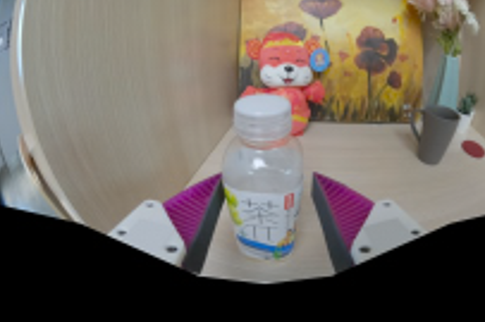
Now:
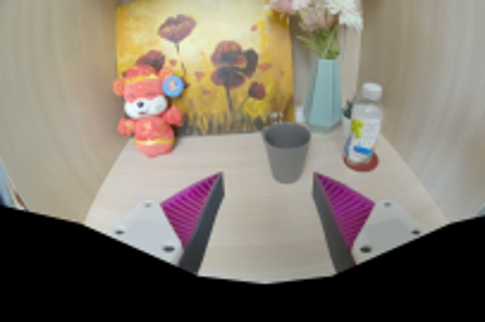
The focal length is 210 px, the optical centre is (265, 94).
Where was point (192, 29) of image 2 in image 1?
[338, 9]
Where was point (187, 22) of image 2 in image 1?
[333, 2]
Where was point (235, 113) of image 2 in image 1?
[373, 100]
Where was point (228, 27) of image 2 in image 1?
[372, 14]
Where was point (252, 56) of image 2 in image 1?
[392, 45]
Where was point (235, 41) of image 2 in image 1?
[379, 29]
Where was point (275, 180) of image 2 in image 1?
[421, 161]
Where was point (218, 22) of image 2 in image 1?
[363, 8]
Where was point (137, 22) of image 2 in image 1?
out of view
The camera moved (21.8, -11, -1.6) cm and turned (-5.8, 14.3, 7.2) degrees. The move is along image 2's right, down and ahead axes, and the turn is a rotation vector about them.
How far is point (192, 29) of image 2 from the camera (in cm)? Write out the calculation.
Match in image 1: (338, 9)
Lens distortion: too large to triangulate
Estimated depth ~ 49.2 cm
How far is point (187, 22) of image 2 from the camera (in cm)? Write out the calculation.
Match in image 1: (333, 2)
Lens distortion: too large to triangulate
Estimated depth ~ 48.7 cm
